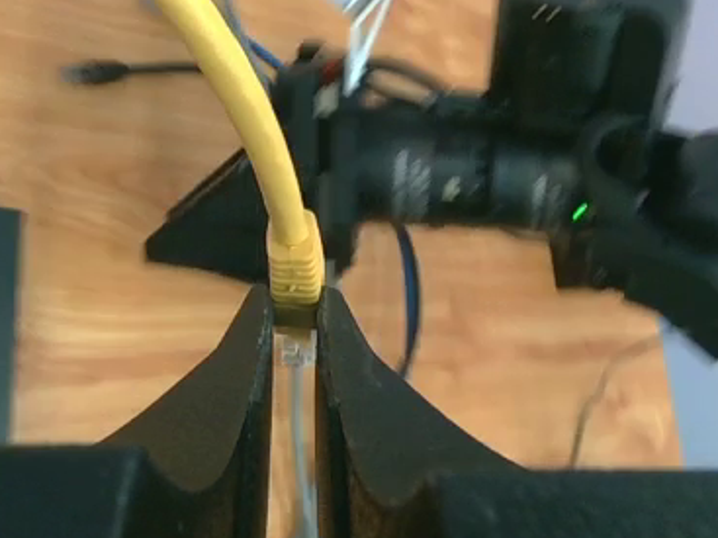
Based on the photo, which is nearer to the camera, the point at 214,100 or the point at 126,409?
the point at 126,409

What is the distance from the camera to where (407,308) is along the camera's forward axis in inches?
22.75

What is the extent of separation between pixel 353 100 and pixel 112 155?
0.188 meters

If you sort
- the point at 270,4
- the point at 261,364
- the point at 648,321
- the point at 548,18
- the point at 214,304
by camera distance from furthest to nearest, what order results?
the point at 648,321 > the point at 270,4 > the point at 214,304 > the point at 548,18 > the point at 261,364

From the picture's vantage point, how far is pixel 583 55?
27.7 cm

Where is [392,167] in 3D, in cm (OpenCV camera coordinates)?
(1.4, -4.3, 32.1)

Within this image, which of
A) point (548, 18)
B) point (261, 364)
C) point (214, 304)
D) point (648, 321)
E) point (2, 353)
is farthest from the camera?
point (648, 321)

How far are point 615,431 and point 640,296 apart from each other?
0.494 m

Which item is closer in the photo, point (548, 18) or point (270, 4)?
point (548, 18)

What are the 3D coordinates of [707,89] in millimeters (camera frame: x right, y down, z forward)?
(386, -201, 860)

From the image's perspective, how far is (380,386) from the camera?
9.6 centimetres

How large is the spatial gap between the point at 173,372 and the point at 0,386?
0.110 meters

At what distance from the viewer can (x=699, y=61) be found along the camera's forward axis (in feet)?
2.842

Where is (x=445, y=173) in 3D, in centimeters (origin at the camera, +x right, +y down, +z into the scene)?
(3.6, -4.1, 32.2)

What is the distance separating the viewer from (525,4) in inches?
10.78

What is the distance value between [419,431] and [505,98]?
245 mm

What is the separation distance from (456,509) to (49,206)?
408 millimetres

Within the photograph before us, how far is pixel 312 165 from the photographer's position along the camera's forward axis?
312 mm

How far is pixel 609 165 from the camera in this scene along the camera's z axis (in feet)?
0.991

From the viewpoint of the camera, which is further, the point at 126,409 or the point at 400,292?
the point at 400,292

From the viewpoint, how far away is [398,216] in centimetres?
33.6

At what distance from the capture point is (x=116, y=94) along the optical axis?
1.450 feet

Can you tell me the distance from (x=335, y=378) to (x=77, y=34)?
0.399 metres
